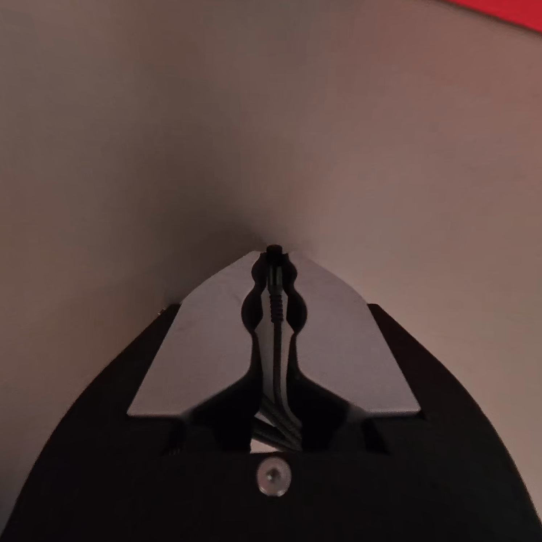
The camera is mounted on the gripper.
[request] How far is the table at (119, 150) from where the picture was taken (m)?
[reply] 0.162
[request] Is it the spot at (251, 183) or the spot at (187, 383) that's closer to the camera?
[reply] spot at (187, 383)
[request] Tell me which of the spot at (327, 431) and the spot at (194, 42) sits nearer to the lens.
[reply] spot at (327, 431)
